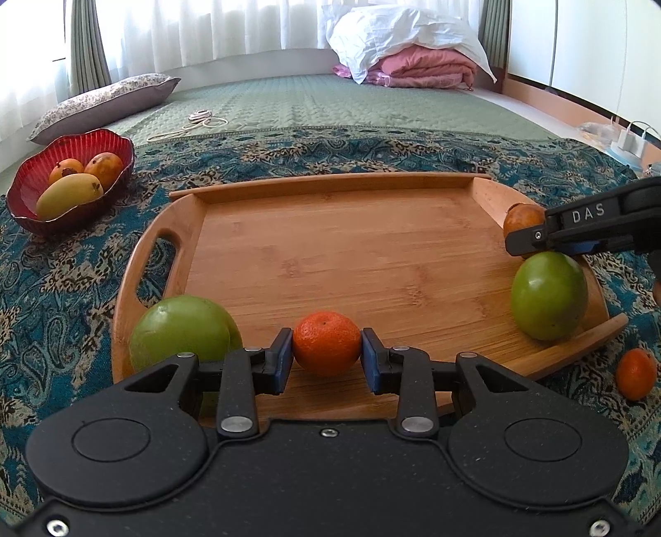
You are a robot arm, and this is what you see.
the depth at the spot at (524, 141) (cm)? 58.9
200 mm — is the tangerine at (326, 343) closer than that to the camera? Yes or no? yes
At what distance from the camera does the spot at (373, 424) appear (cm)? 6.2
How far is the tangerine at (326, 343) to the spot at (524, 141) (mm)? 728
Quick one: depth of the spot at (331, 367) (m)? 0.133
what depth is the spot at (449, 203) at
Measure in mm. 316
